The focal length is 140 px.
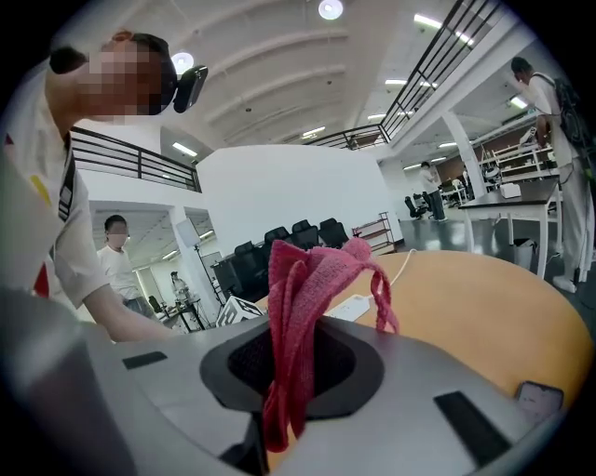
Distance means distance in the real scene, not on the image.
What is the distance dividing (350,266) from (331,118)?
679.0cm

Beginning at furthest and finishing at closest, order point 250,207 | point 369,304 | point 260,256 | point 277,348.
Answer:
point 250,207
point 260,256
point 369,304
point 277,348

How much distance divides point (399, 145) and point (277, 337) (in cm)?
535.3

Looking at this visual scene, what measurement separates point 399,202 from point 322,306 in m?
5.80

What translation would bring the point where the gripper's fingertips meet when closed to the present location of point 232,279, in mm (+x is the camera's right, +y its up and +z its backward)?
(-1084, -582, -2191)

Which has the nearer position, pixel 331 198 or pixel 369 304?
pixel 369 304

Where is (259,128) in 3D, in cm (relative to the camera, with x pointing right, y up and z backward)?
(-131.3, 421.4, -426.5)

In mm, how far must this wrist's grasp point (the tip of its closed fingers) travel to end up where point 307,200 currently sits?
2743

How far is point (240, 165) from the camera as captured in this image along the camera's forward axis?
2710 mm

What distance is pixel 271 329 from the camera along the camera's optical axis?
80 millimetres

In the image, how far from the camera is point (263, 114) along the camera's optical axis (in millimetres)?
3721

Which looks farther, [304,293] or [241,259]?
[241,259]

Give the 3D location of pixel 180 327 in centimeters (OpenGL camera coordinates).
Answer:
(-211.9, -156.7, -193.0)

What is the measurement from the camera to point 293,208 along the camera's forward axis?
8.926 feet

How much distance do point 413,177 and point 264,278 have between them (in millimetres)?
6046

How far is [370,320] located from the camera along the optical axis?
331 millimetres

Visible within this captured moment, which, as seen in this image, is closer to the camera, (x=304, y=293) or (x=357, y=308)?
(x=304, y=293)

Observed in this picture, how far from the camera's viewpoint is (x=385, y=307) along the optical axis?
0.285 ft

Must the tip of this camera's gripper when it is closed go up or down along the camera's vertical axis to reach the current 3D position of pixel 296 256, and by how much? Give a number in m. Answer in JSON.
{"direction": "up", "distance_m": 0.044}

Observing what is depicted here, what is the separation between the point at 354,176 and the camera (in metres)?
2.62

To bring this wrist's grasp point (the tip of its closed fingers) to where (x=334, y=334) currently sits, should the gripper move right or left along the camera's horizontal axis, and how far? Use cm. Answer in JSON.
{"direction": "right", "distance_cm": 2.9}

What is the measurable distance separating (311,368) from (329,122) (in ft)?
22.75

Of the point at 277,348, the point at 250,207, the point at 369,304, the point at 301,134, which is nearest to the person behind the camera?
the point at 277,348

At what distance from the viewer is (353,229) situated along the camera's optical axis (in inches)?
106.95

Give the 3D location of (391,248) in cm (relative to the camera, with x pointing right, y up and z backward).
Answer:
(195.0, -11.5, -252.3)

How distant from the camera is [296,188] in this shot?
266.1 centimetres

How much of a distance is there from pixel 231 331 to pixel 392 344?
87 millimetres
